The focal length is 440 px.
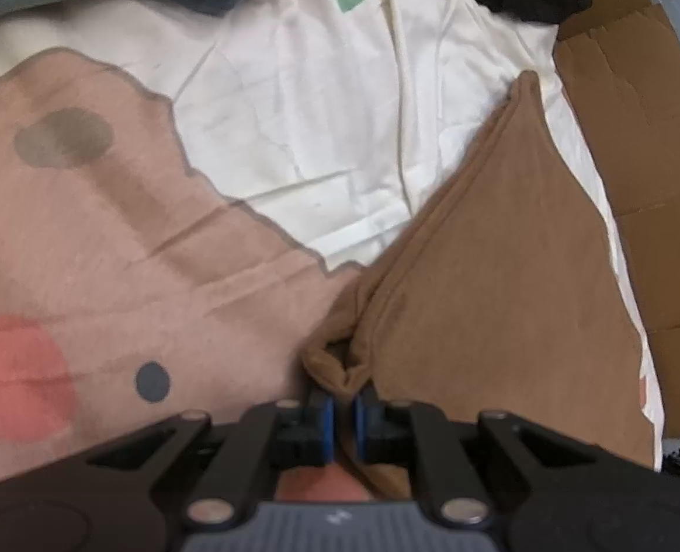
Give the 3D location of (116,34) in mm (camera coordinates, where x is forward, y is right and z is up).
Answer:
(122, -79, 86)

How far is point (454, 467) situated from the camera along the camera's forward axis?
0.073m

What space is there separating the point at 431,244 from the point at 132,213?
0.447 ft

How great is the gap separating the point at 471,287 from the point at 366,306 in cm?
7.4

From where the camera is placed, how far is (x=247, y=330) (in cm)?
14.3

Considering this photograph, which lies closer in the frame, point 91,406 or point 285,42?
point 91,406

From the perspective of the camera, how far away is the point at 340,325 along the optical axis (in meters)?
0.163

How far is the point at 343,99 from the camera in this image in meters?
0.188

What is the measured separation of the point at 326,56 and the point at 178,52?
0.241 ft

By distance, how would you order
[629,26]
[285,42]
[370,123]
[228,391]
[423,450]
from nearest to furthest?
1. [423,450]
2. [228,391]
3. [285,42]
4. [370,123]
5. [629,26]

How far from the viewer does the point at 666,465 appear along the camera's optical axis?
566 mm

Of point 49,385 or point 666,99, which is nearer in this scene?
point 49,385

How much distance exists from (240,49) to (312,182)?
63mm

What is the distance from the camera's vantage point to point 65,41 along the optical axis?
0.361 feet

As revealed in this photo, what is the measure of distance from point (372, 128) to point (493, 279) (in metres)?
0.107

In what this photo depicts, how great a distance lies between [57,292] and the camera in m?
0.101

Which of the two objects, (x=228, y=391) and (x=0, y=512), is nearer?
(x=0, y=512)

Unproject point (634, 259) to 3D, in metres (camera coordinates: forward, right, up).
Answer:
(0.594, 0.482, 0.029)

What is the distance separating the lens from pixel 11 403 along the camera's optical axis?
0.285ft

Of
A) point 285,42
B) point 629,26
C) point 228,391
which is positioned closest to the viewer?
point 228,391

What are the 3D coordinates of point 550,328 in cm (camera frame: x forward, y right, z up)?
(27.9, 14.8, -3.7)

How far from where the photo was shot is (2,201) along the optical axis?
0.094 m

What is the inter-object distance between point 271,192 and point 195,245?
0.127ft
